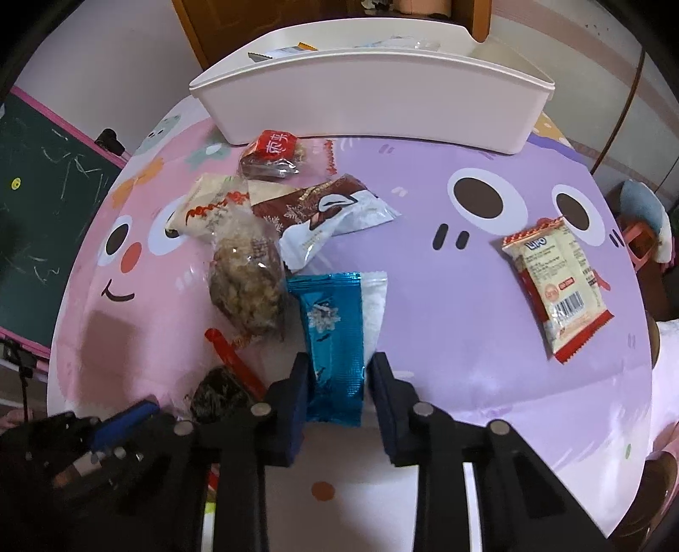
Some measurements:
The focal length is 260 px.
Between the blue foil packet located at (335, 339) and the small red-labelled packet located at (271, 154), what's closest to the camera?
The blue foil packet.
Distance between the desk located at (487, 382) and the white bin located at (374, 101) please
0.206 m.
I want to know how far the surface at (350, 268) is from the camera.
0.152 m.
Is the distance from the camera to the desk located at (487, 382) greater than the distance to the surface at (373, 170)?
No.
